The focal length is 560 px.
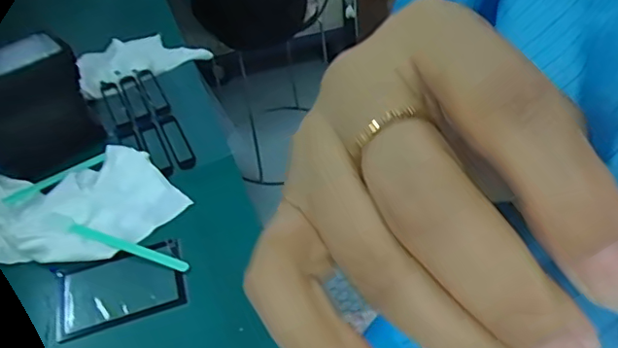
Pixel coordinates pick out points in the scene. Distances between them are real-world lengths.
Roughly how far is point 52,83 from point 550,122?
420mm

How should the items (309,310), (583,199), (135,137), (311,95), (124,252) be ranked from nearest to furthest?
(583,199), (309,310), (124,252), (135,137), (311,95)

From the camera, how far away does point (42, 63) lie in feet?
1.389

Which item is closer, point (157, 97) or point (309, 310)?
point (309, 310)

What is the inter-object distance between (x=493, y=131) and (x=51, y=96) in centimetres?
41.7

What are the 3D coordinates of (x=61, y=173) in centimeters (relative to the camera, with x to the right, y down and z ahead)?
(-20.3, 0.0, 45.7)

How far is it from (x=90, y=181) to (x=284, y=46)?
1049 mm

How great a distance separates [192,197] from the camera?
1.423 ft

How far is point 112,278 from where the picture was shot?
0.384 meters

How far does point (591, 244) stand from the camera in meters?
0.103

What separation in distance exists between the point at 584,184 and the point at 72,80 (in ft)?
1.404

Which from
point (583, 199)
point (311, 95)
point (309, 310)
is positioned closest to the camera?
point (583, 199)

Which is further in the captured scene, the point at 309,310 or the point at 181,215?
the point at 181,215

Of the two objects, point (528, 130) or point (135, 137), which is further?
point (135, 137)

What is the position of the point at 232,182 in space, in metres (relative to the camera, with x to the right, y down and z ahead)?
(-0.063, 0.007, 0.462)

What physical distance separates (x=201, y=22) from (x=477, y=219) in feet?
3.903

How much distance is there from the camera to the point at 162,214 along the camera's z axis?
16.55 inches

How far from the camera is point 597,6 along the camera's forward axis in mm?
172

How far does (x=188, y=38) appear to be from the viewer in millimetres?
1238

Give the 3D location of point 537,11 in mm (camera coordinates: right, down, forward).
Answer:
(76, -54, 186)

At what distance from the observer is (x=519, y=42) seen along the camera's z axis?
0.188m

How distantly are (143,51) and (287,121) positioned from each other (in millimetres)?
1082

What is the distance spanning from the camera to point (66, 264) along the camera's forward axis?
392mm
